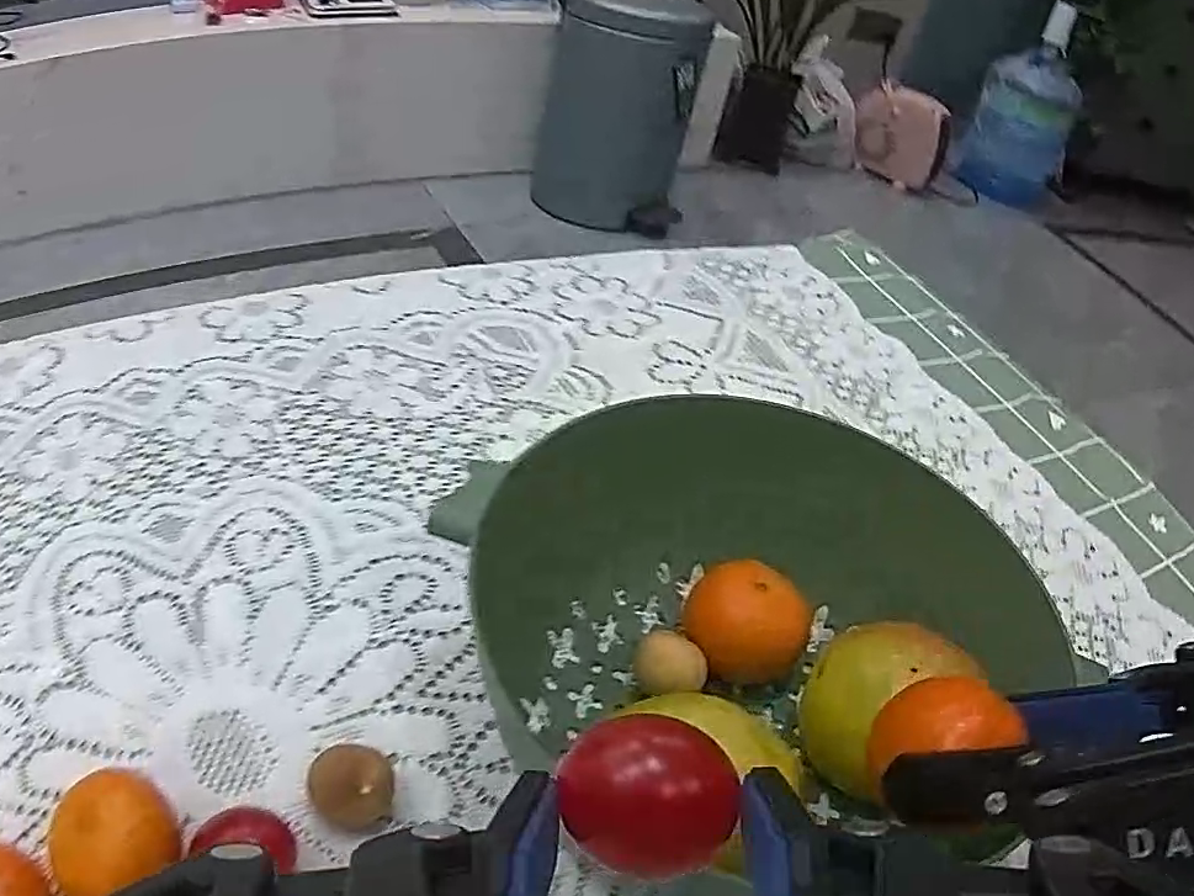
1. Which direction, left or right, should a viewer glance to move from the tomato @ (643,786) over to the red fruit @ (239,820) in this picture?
Left.
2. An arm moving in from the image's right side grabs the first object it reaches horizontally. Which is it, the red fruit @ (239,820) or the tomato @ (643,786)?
The tomato.
